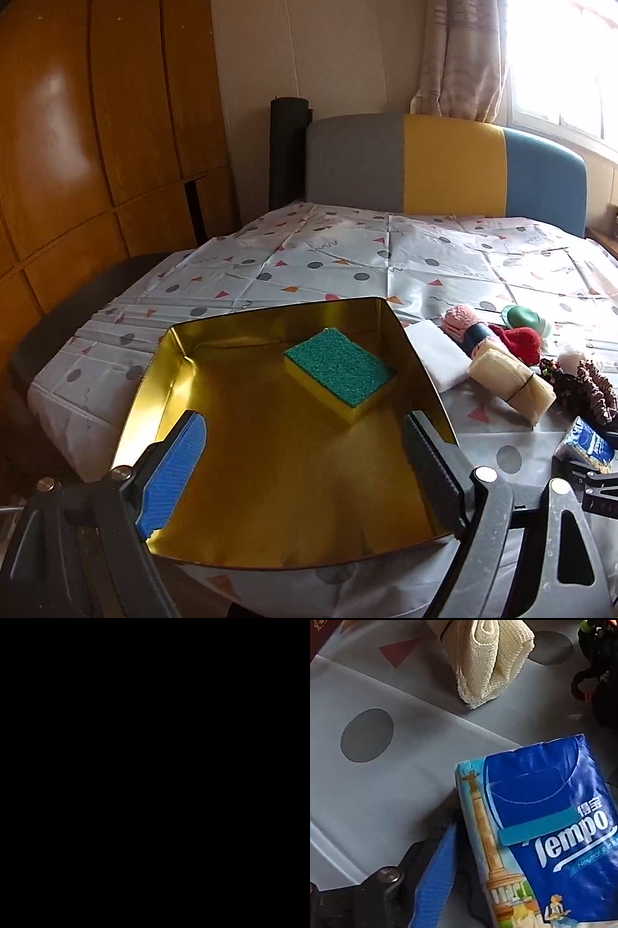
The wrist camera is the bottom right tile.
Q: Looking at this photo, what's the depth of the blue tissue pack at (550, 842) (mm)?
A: roughly 96 mm
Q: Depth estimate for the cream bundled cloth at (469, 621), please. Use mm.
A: roughly 130 mm
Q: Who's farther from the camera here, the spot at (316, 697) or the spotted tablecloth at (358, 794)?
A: the spot at (316, 697)
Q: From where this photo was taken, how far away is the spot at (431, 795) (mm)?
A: roughly 139 mm
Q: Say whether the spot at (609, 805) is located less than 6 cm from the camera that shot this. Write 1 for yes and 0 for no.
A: 0
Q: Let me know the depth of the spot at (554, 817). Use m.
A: roughly 0.099 m
